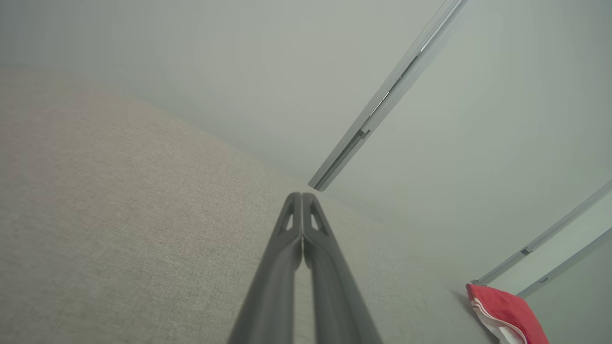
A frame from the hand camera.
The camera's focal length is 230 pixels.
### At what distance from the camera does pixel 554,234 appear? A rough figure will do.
I'd say 98 cm.

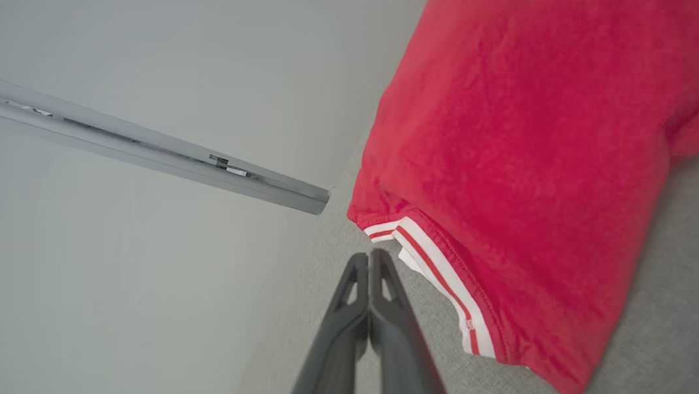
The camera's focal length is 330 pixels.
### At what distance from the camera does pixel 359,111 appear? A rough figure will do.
I'd say 67 cm.

